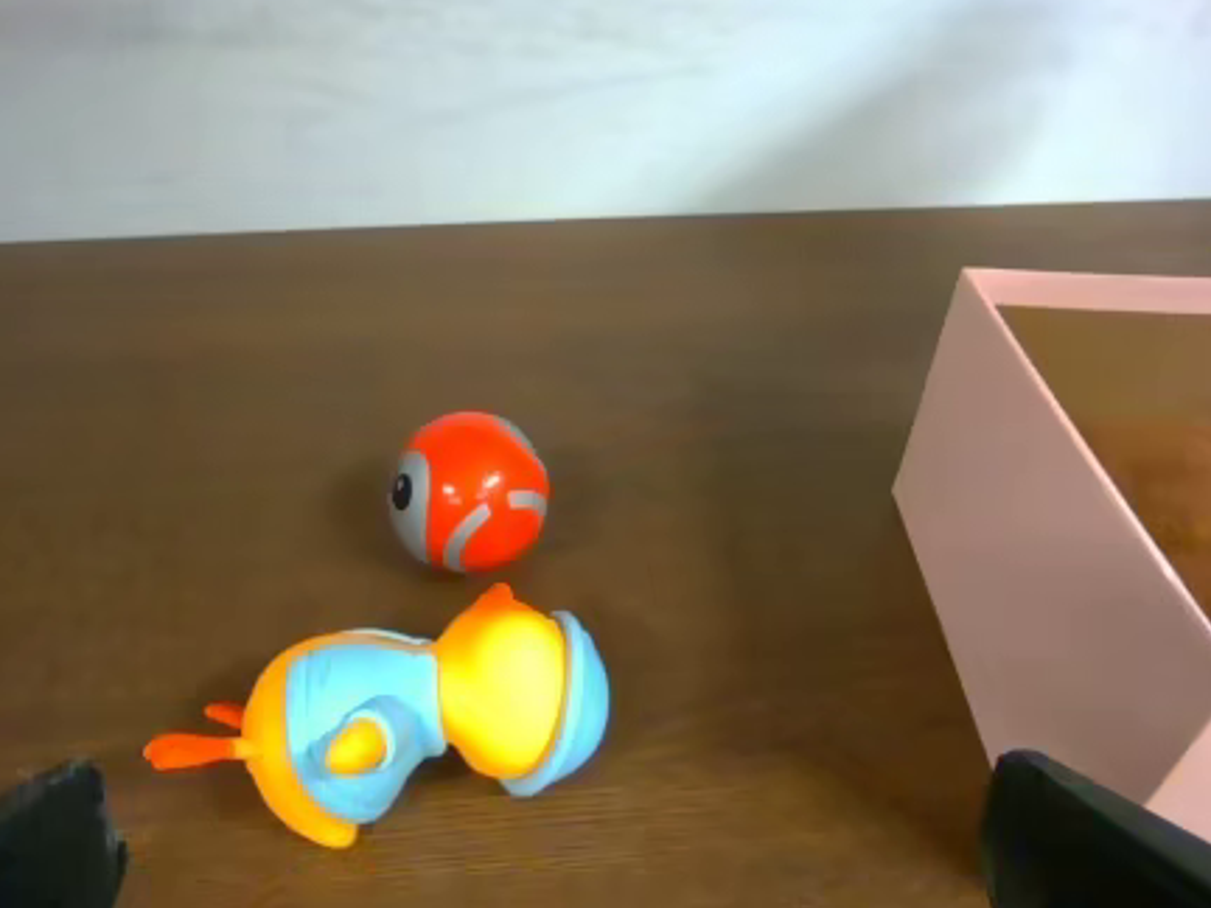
### Depth estimate for the orange-and-blue duck toy, please.
About 23.7 cm.

### Before the grasp: does the red ball fit within a 2 cm grip aperture? Yes or no?
No.

### What's the length of the vector from the orange-and-blue duck toy near (371, 696) to the red ball near (472, 483)?
About 9.4 cm.

### Estimate the distance between the camera and the red ball.
About 31.0 cm.

